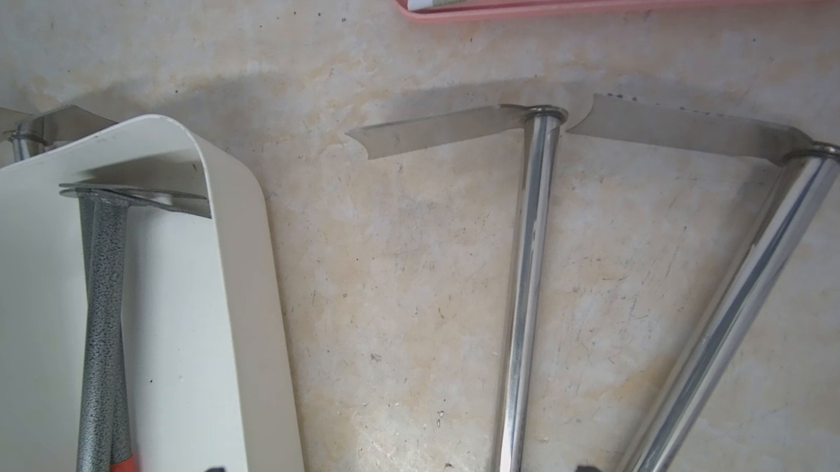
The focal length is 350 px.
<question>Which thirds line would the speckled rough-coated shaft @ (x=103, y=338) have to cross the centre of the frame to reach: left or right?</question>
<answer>right</answer>
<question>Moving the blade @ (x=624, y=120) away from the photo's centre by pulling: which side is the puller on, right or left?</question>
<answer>right</answer>
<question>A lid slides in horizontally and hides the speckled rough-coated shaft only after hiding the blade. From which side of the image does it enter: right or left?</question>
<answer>right</answer>
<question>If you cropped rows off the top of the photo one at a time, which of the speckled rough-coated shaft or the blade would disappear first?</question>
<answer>the blade</answer>
